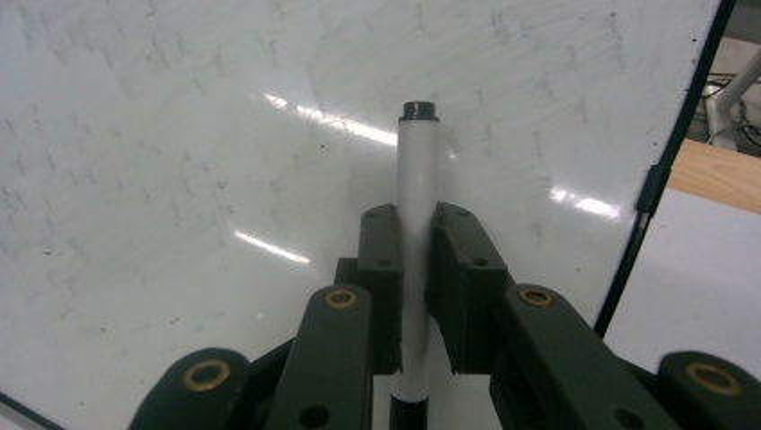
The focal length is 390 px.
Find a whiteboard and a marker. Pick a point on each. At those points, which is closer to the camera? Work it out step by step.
Whiteboard: pixel (223, 162), depth ≈ 12.5 cm
Marker: pixel (413, 242), depth ≈ 9.2 cm
Comparison: 9.2 < 12.5
Closer to the camera: marker
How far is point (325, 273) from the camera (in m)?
0.118
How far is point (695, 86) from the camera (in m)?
0.097
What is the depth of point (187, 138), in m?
0.128
